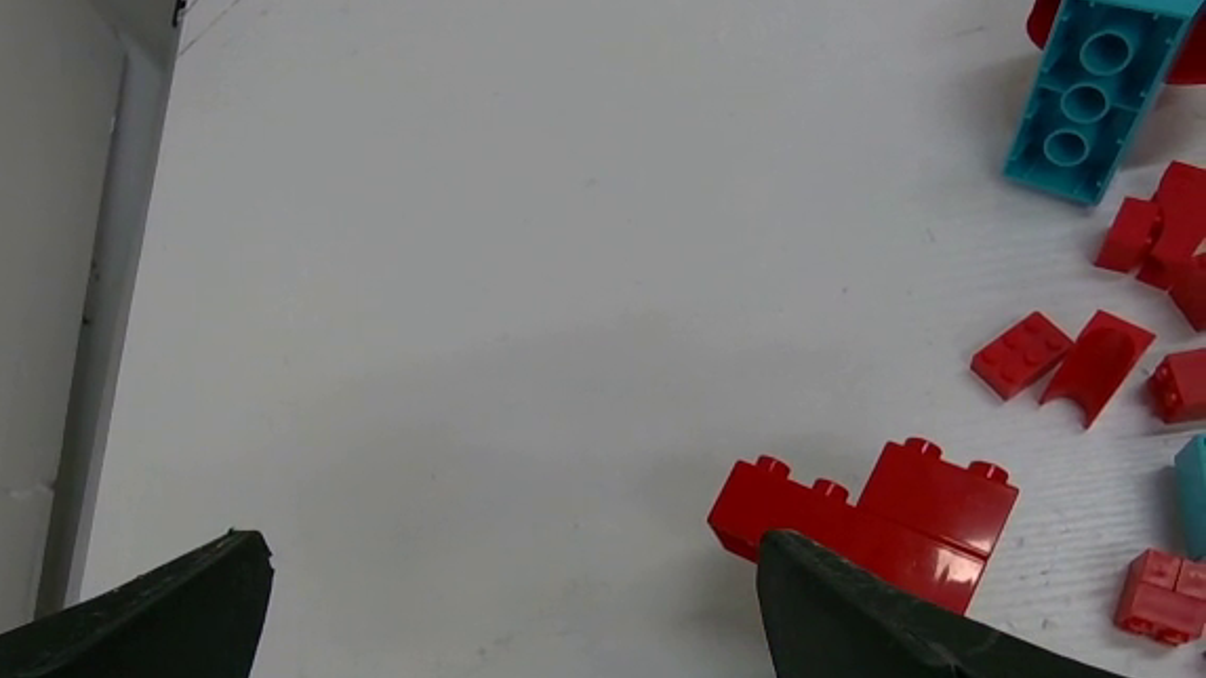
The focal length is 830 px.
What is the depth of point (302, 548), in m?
0.333
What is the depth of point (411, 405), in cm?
33.7
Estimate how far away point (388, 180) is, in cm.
38.5
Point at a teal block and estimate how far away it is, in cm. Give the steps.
Position in the image: (1129, 13)
Endpoints: (1046, 46), (1155, 101)
Size in the image = sqrt((1155 - 1046)**2 + (101 - 46)**2) = 122 px
True size ~ 3.3 cm
Depth = focal length * true size / size in the image = 830 * 3.3 / 122 = 22.5 cm
